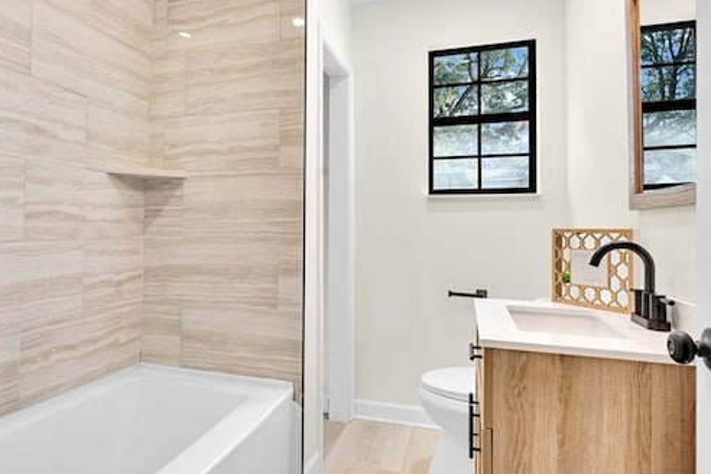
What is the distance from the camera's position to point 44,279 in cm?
160

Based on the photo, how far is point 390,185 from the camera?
8.80 feet

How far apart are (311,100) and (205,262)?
89 centimetres

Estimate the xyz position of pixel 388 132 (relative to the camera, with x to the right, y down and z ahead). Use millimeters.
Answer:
(188, -625, 2689)

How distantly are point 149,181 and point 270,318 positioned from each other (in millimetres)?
907

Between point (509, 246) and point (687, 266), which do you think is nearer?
point (687, 266)

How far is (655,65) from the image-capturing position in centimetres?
142

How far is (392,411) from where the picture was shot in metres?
2.67

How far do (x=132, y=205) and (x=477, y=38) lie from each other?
6.79 ft

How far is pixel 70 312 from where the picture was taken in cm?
172

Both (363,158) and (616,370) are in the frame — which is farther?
(363,158)

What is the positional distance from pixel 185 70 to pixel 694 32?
1930 mm

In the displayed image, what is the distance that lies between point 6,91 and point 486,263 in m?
2.30

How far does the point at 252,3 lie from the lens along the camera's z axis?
79.5 inches

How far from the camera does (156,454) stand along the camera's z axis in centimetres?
181

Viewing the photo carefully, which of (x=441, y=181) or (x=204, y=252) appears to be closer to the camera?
(x=204, y=252)

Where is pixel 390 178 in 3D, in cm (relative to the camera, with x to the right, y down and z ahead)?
(21, -35, 268)

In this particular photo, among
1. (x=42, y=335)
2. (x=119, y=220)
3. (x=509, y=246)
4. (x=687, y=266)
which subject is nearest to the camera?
(x=687, y=266)

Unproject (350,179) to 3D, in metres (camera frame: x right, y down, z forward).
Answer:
(-0.04, -0.34, 2.64)

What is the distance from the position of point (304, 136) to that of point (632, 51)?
1.23 metres

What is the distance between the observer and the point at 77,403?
164 centimetres

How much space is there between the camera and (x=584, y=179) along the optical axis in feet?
6.98

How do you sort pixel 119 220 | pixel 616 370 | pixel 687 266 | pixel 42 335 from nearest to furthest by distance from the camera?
pixel 616 370
pixel 687 266
pixel 42 335
pixel 119 220
